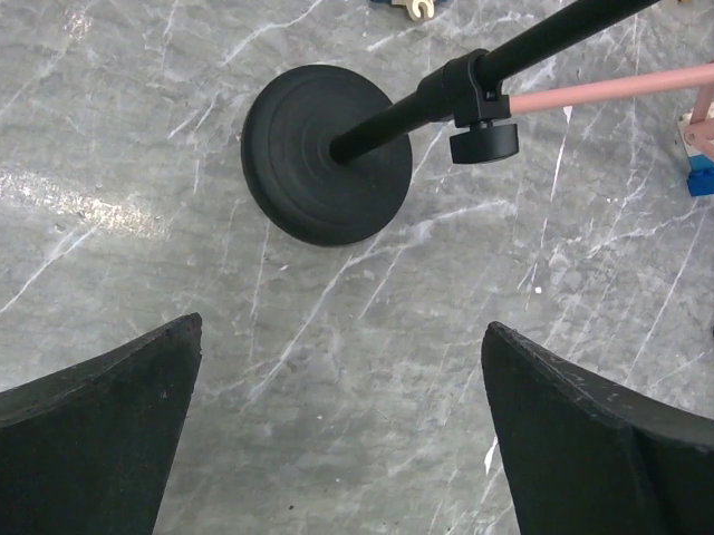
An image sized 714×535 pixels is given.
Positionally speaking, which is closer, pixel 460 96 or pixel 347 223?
pixel 460 96

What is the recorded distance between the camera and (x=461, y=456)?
35.8 centimetres

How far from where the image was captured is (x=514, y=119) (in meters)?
0.39

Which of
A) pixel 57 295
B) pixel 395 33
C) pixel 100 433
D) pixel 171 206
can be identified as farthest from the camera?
pixel 395 33

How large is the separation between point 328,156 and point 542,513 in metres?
0.24

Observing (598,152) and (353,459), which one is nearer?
(353,459)

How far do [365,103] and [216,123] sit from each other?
9.5 centimetres

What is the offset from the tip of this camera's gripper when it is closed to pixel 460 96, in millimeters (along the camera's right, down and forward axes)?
(46, -86, 41)

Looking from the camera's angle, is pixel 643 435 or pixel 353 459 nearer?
pixel 643 435

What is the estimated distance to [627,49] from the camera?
456 mm

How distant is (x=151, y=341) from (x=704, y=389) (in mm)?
572

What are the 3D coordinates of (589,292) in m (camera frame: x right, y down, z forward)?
(0.206, 0.022, 0.423)

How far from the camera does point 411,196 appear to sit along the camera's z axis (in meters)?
0.34

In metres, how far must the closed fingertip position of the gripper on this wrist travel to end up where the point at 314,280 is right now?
0.16

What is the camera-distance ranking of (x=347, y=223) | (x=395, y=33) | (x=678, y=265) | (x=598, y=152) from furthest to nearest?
(x=678, y=265) > (x=598, y=152) > (x=395, y=33) > (x=347, y=223)

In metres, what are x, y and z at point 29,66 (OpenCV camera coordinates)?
(-0.168, -0.103, 0.246)

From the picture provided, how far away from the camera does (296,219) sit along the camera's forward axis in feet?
0.95

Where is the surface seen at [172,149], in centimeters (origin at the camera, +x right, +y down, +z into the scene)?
(-10.5, -6.7, 27.5)

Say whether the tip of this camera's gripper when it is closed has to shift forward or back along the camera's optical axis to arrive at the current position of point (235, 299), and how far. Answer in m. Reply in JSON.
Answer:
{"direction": "forward", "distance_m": 0.140}

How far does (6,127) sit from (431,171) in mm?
256

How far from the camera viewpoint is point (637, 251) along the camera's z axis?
454 millimetres

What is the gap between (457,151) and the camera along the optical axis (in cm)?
19.9

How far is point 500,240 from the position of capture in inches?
14.94

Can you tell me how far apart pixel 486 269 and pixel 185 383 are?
28.2 cm

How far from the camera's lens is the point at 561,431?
0.292ft

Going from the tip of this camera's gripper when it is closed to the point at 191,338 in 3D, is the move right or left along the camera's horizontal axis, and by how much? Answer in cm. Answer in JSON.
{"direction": "left", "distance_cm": 4.4}
